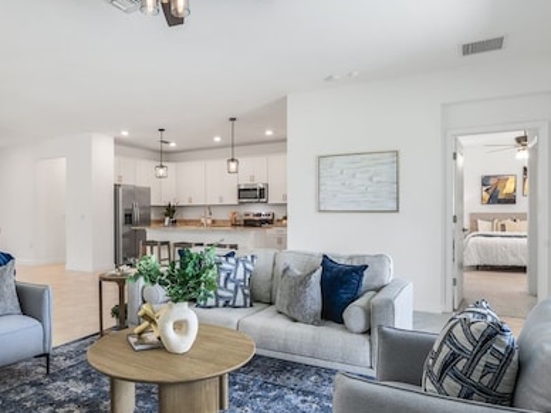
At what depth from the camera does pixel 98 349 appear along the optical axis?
2.02 metres

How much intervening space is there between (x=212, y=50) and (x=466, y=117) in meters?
2.95

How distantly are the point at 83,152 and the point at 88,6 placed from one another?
16.7 feet

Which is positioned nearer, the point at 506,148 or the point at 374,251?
the point at 374,251

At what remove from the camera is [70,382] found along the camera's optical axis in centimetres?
256

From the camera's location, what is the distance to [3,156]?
848 centimetres

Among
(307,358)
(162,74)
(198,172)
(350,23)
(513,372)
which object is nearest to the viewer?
(513,372)

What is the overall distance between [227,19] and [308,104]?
7.51 feet

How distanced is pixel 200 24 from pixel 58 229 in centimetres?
733

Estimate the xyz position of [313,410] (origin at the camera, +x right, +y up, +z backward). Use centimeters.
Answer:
(21, -119, -236)

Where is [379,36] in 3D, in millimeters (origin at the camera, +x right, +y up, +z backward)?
(881, 1483, -3754)

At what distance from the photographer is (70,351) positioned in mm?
3132

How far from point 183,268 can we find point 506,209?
31.3 feet

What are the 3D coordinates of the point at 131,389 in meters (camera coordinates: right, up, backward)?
(-0.80, -1.01, -2.12)

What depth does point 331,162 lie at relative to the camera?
17.3ft

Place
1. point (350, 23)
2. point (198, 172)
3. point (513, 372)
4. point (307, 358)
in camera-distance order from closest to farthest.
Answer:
point (513, 372), point (307, 358), point (350, 23), point (198, 172)

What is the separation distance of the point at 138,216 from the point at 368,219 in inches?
207

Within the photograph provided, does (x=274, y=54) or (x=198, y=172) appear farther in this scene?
(x=198, y=172)

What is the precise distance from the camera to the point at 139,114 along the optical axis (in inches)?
244

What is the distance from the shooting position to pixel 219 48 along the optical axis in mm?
3850

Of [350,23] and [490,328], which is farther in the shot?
[350,23]

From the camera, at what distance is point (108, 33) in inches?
133

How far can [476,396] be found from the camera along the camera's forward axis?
130 cm
